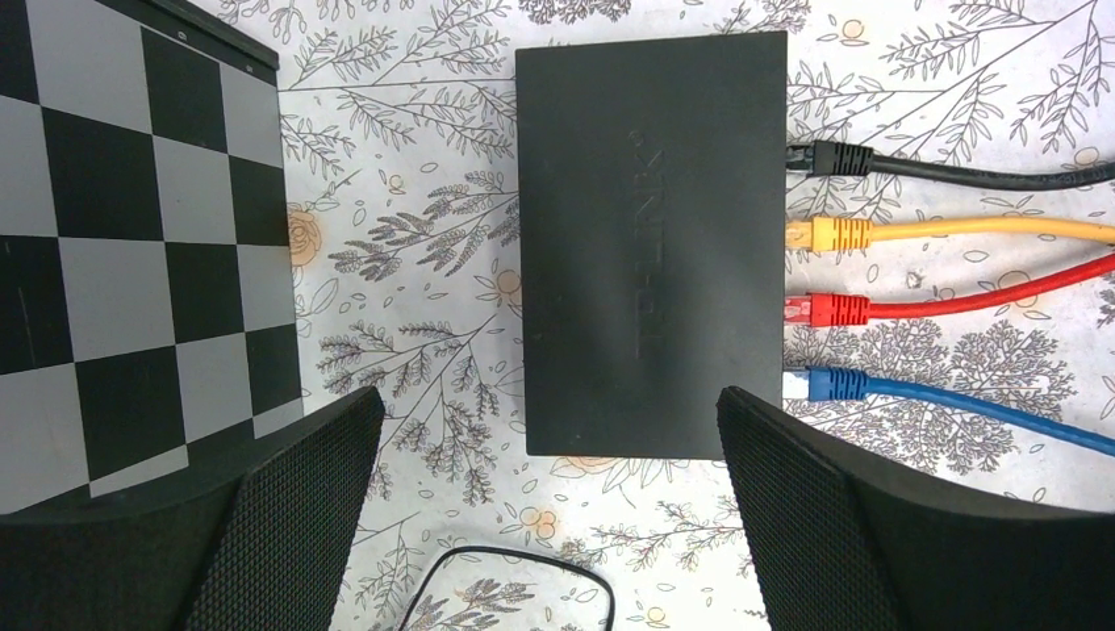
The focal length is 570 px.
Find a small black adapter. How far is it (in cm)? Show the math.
Location: (652, 117)
Opposite edges: (651, 41), (651, 456)
Apparent size = 456 - 41 = 415 px
True size ≈ 15.6 cm
Distance = focal length · true size / apparent size = 570 · 15.6 / 415 = 21.4 cm
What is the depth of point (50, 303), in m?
0.154
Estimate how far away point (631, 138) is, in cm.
20.9
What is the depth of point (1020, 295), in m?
0.203
